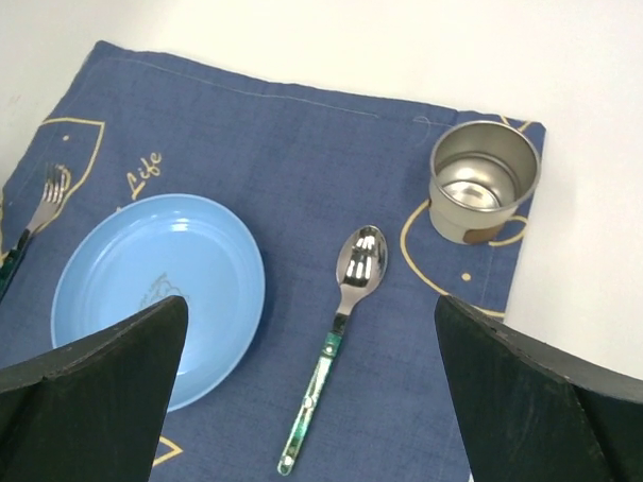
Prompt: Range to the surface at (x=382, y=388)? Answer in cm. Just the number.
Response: 33

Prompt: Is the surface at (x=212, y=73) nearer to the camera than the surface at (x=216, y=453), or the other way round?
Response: surface at (x=216, y=453)

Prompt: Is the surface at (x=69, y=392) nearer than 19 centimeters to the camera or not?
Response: yes

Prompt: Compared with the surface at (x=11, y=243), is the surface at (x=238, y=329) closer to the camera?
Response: yes

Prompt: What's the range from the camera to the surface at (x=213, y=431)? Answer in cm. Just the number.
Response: 34

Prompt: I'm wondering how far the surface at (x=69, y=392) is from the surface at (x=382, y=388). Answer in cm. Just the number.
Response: 29

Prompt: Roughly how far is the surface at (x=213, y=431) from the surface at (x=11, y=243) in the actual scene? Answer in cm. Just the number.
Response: 30

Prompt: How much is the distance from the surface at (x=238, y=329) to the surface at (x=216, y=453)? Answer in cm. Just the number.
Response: 10

